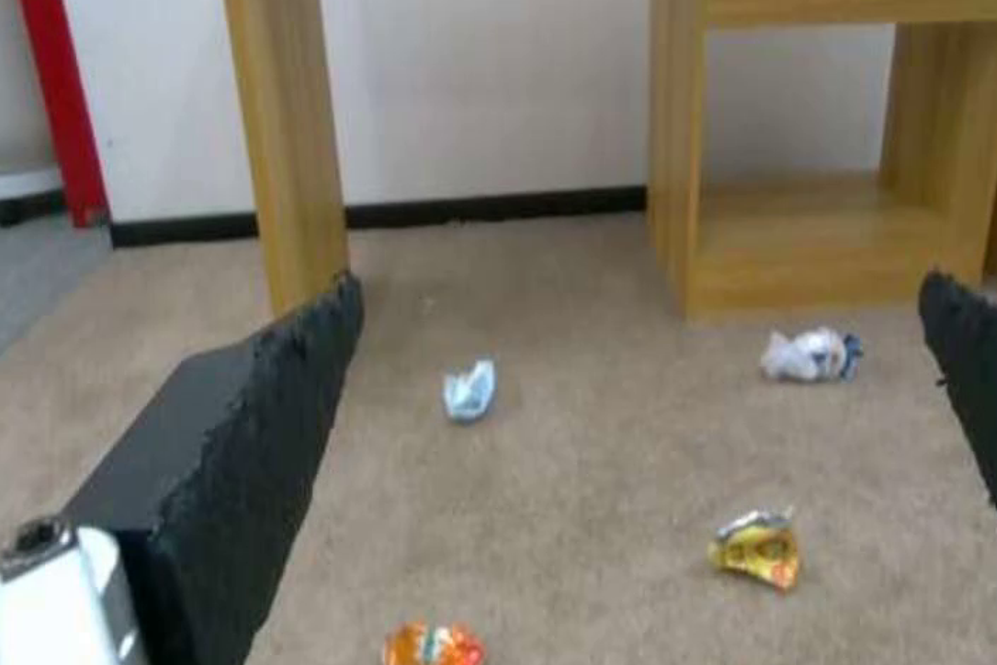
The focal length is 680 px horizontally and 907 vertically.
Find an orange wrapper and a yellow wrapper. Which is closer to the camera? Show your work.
Orange wrapper: at (434, 662), depth ~ 63.7 cm
Yellow wrapper: at (755, 546), depth ~ 75.1 cm
Depths: 63.7 < 75.1
Answer: orange wrapper
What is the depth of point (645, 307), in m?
1.272
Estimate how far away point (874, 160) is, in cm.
168.8
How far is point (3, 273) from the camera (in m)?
1.450
